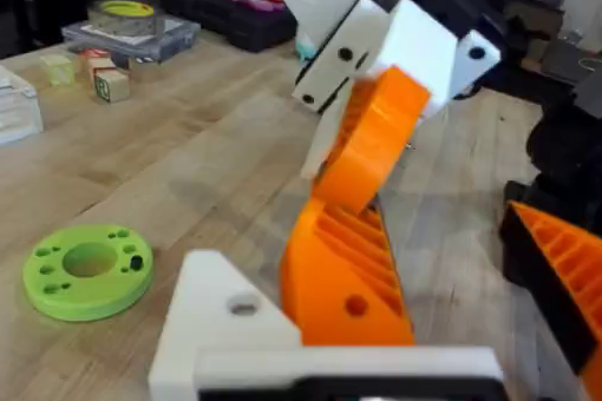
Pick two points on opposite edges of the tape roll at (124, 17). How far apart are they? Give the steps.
True size ≈ 10.2 cm
Edge pixels: (89, 17), (158, 17)
Size in the image = 158 - 89 = 69 px
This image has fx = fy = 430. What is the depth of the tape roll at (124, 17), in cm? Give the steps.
Distance from the camera = focal length * true size / size in the image = 430 * 10.2 / 69 = 63.6 cm
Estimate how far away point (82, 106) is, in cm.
53.7
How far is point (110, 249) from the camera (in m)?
0.343
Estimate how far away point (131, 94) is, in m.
0.586
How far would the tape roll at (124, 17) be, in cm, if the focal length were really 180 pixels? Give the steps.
Distance from the camera = focal length * true size / size in the image = 180 * 10.2 / 69 = 26.6 cm
